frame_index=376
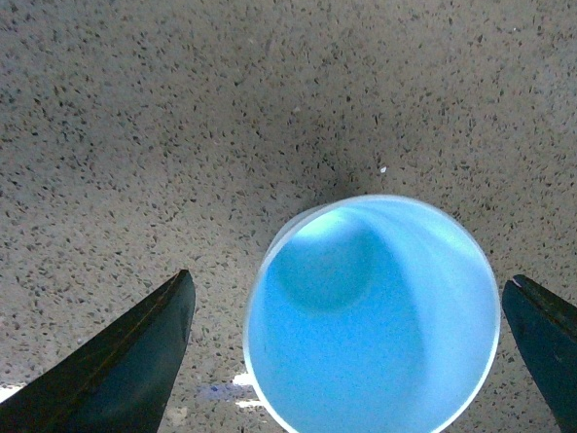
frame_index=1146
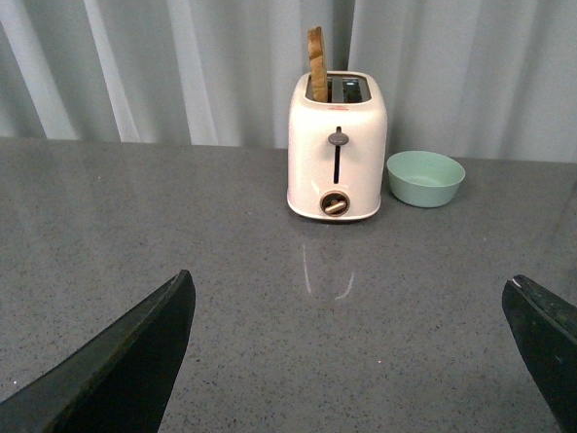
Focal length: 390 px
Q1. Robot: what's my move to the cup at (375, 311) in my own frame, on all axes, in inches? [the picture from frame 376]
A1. right by 0.8 inches, down by 2.4 inches and forward by 2.0 inches

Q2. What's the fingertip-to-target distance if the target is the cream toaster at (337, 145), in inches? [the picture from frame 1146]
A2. 15.0 inches

